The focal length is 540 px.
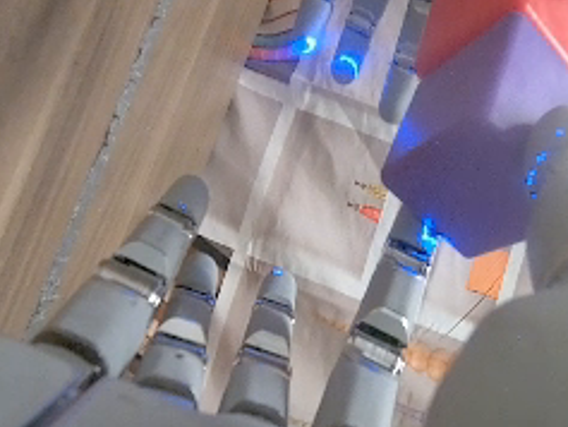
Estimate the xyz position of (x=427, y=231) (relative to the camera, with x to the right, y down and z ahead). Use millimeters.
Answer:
(42, 5, 153)

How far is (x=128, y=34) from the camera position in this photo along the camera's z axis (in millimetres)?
343

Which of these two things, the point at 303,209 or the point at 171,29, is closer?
the point at 171,29

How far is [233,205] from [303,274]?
10.8cm

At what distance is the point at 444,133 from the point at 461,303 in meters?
0.51

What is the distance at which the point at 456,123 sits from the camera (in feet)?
0.42

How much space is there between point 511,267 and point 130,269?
1.859 feet

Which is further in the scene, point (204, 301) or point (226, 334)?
point (226, 334)

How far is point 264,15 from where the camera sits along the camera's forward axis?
0.67 meters

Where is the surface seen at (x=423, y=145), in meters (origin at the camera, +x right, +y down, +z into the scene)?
(0.035, -0.015, 0.135)

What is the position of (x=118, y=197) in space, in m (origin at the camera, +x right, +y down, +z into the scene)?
(-0.118, -0.008, 0.404)

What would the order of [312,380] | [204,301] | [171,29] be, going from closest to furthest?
1. [204,301]
2. [171,29]
3. [312,380]

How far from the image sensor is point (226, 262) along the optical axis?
23.70 inches

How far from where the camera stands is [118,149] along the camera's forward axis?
1.246ft

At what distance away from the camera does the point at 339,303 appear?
0.59m

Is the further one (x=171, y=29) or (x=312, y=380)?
(x=312, y=380)

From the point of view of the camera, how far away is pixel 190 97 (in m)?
0.49

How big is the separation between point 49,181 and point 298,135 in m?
0.37

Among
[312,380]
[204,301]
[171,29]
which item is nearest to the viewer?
[204,301]

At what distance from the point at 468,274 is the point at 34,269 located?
456mm

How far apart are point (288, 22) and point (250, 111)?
107 mm

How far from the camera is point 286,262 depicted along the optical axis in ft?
1.98

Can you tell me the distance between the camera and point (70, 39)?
285mm
